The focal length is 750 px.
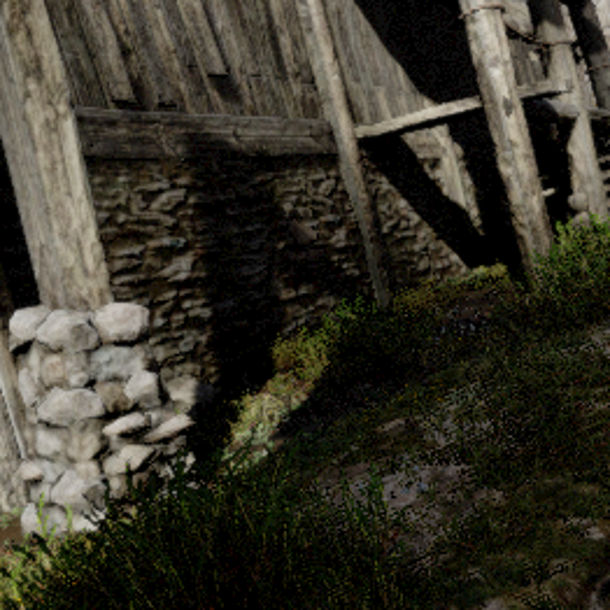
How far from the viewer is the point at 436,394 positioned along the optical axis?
492 cm

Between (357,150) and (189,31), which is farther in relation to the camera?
(357,150)

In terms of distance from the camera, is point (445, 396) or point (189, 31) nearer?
point (445, 396)

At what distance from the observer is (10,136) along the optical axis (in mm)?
4607

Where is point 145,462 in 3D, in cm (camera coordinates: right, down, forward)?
(-86, 91, 446)

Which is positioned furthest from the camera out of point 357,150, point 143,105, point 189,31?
point 357,150

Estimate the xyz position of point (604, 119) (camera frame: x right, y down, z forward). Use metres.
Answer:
(4.51, -2.77, 10.81)

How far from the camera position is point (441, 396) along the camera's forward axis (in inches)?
192

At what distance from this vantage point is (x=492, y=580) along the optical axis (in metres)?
2.53

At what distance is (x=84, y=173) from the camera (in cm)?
465

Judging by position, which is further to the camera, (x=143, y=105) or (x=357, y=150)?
(x=357, y=150)

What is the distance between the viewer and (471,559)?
255 cm

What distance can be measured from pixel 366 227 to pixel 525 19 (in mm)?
8832

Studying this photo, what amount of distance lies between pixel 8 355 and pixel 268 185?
3.63 meters

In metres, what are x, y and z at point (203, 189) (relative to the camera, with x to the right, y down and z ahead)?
(-0.85, -1.04, 7.50)

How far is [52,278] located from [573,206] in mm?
7165

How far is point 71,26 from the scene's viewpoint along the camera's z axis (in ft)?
22.7

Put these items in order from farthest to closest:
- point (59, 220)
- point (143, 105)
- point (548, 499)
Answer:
point (143, 105), point (59, 220), point (548, 499)

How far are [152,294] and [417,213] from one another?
4.82 meters

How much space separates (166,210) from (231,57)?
7.07 feet

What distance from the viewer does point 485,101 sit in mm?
8266

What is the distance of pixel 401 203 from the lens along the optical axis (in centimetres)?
1024

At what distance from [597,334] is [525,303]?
1.35 metres
